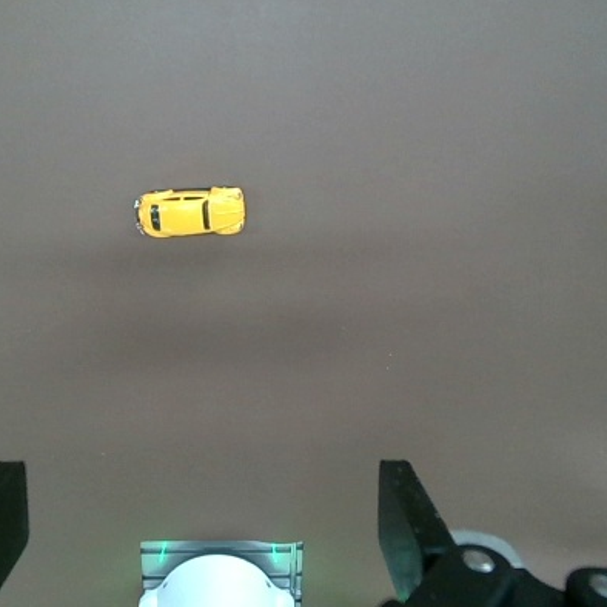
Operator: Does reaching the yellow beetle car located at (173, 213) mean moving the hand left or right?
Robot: Left
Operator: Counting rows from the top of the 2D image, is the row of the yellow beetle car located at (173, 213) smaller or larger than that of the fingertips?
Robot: Smaller
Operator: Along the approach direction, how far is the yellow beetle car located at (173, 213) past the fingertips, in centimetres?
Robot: Approximately 42.7 cm
